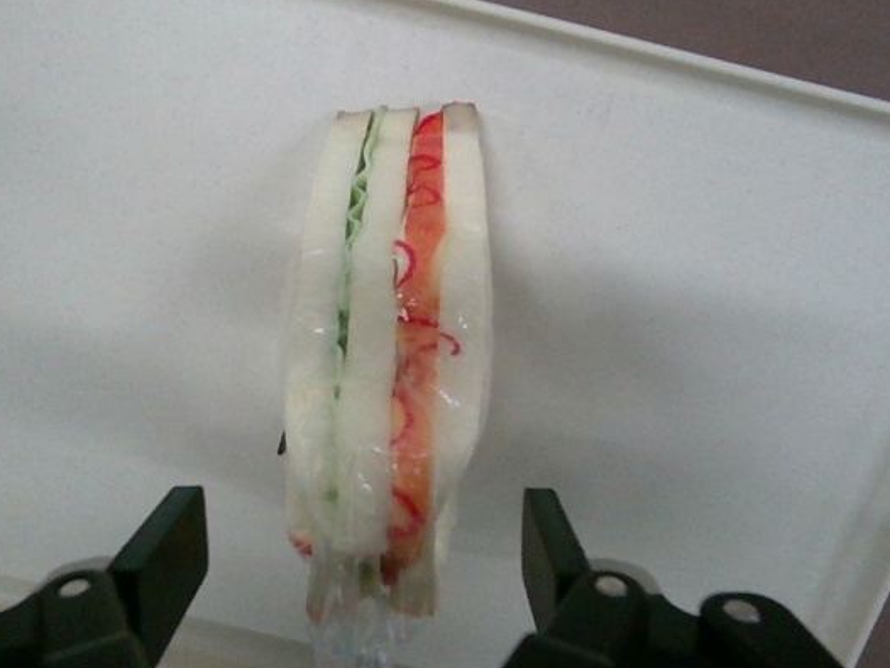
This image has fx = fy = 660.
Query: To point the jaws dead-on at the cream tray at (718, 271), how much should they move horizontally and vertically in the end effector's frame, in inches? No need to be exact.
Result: Right: 5 inches / up: 2 inches
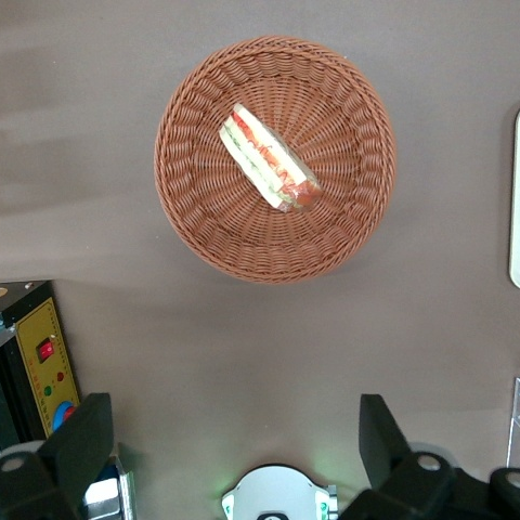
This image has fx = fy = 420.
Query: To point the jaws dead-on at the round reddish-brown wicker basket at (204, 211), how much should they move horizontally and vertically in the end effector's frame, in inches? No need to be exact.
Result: Left: 3 inches / up: 2 inches
